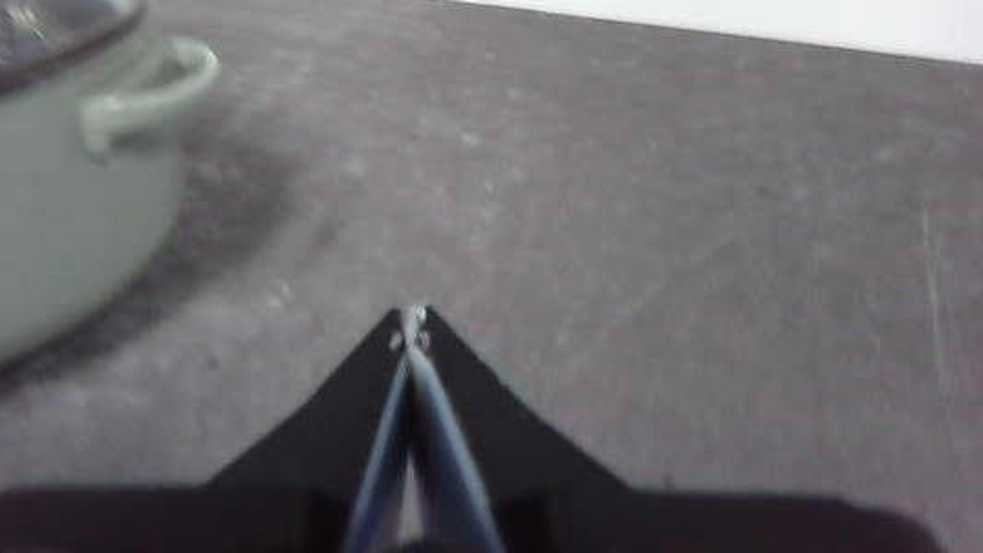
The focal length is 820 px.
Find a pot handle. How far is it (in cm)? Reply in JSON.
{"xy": [110, 116], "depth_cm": 32.2}
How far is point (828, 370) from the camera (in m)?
0.38
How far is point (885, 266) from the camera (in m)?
0.45
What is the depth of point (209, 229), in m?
0.46
